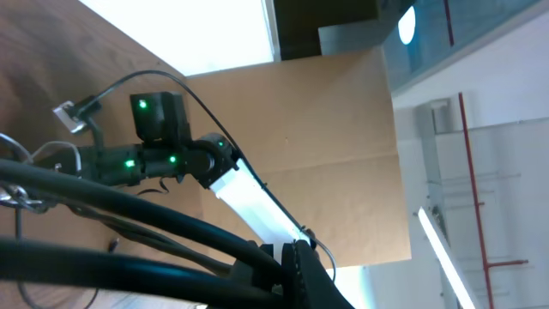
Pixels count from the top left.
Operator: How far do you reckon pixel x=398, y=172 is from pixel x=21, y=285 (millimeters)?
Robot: 1095 millimeters
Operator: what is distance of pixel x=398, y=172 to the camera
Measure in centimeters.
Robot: 109.0 centimeters
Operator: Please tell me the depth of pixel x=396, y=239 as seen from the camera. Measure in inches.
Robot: 43.0 inches
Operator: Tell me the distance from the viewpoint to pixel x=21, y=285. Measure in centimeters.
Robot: 36.7 centimeters
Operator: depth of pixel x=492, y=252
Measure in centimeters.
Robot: 324.3 centimeters
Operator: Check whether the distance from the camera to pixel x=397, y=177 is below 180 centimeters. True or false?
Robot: True
